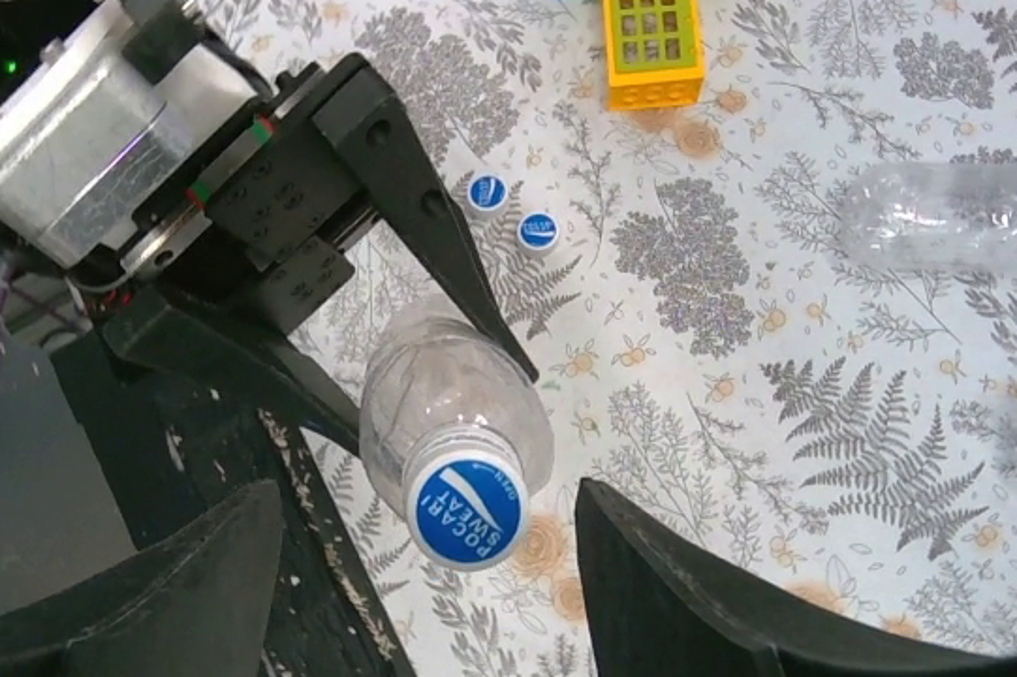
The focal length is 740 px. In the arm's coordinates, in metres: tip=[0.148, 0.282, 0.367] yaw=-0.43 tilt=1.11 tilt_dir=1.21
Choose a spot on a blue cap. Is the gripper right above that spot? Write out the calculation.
Blue cap: pixel (540, 228)
Spot straight below the gripper: (442, 507)
Offset right in the image ≈ 0.028 m
Offset up in the image ≈ 0.221 m
Image right, in the arm's axes = (cos(yaw), sin(yaw)) = (cos(-0.43), sin(-0.43)) = (0.909, -0.417)
Image up, in the arm's axes = (-sin(yaw), cos(yaw)) = (0.417, 0.909)
Move = offset right * image right + offset up * image up = 0.028 * (0.909, -0.417) + 0.221 * (0.417, 0.909) = (0.118, 0.189) m
Target = tip + move = (0.148, 0.282) + (0.118, 0.189) = (0.266, 0.471) m
Length of the move = sqrt(0.118^2 + 0.189^2) = 0.223 m
Lined up (within 0.02 m)? 0.223 >= 0.02, so no
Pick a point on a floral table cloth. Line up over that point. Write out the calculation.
Floral table cloth: pixel (737, 373)
Spot straight below the gripper: (442, 507)
Offset right in the image ≈ 0.155 m
Offset up in the image ≈ 0.117 m
Image right, in the arm's axes = (cos(yaw), sin(yaw)) = (cos(-0.43), sin(-0.43)) = (0.909, -0.417)
Image up, in the arm's axes = (-sin(yaw), cos(yaw)) = (0.417, 0.909)
Move = offset right * image right + offset up * image up = 0.155 * (0.909, -0.417) + 0.117 * (0.417, 0.909) = (0.190, 0.042) m
Target = tip + move = (0.148, 0.282) + (0.190, 0.042) = (0.338, 0.324) m
Length of the move = sqrt(0.190^2 + 0.042^2) = 0.195 m
Lined up before moving (within 0.02 m)? 0.195 >= 0.02, so no
